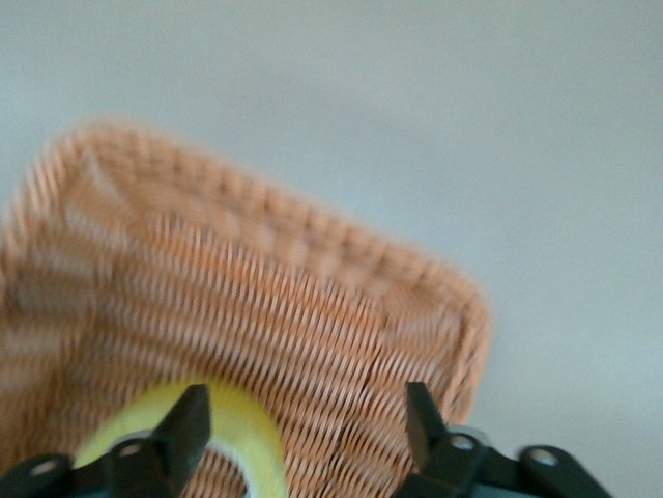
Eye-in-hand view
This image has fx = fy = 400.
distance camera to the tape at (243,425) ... 0.22 metres
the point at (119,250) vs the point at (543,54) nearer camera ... The point at (119,250)
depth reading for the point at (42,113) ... 0.23 metres
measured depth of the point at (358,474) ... 0.23 metres
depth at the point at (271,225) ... 0.22 metres
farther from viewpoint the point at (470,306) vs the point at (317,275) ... The point at (317,275)
